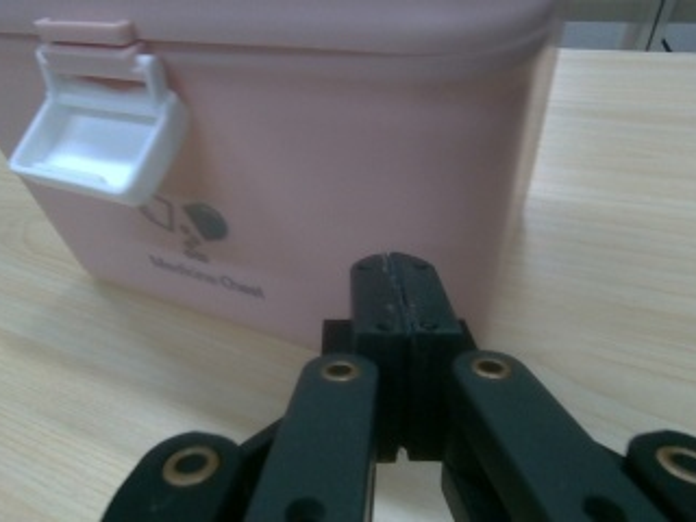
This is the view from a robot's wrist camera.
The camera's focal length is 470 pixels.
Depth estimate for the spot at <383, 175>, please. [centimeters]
12.1 centimeters.
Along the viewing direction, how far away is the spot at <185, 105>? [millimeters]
129 millimeters.
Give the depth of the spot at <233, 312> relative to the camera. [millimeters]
202 millimeters.
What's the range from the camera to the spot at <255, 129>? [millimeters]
126 millimeters.
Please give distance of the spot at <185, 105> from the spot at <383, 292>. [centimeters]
8.0 centimeters.
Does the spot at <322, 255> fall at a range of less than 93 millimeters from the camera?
Nope.
